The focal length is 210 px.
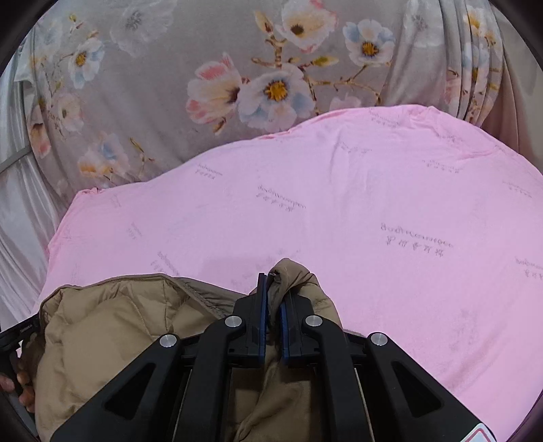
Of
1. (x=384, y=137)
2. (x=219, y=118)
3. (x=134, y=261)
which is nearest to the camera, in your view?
(x=134, y=261)

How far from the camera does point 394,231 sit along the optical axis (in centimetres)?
22.2

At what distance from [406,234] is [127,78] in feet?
2.371

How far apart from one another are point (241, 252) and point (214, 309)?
117mm

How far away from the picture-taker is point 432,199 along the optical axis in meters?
0.245

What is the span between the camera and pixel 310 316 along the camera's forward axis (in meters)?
0.077

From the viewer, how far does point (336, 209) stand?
285 mm

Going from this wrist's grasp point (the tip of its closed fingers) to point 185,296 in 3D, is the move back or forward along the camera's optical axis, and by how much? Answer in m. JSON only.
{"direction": "forward", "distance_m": 0.052}

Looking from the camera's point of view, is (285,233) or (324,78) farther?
(324,78)

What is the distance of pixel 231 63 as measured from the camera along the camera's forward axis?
1.350 feet

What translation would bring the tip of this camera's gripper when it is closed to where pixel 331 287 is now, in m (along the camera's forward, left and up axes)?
(0.066, -0.056, -0.021)

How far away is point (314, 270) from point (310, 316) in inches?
5.67

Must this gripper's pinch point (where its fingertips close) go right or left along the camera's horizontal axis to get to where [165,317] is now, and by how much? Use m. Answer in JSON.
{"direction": "left", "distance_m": 0.107}

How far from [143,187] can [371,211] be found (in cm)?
63.3

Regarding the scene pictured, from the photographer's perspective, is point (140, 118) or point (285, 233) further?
point (140, 118)

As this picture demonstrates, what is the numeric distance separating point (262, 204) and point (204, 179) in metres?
0.210

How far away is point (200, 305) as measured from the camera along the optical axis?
6.47 inches

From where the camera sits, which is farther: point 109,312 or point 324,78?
point 324,78

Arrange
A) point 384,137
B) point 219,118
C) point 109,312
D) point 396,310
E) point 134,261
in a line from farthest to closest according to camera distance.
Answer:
point 219,118, point 384,137, point 134,261, point 109,312, point 396,310

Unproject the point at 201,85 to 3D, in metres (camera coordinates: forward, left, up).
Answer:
(0.445, 0.189, 0.378)

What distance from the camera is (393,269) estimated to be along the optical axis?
185 mm

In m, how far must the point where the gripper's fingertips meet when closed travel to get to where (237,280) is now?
0.115

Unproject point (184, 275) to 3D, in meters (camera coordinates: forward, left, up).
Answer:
(0.262, 0.118, -0.064)

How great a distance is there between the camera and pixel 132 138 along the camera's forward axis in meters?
0.513

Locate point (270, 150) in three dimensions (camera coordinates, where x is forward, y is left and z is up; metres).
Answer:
(0.485, 0.005, 0.187)

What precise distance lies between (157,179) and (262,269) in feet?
1.733

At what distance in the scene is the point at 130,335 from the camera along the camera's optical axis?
0.165 m
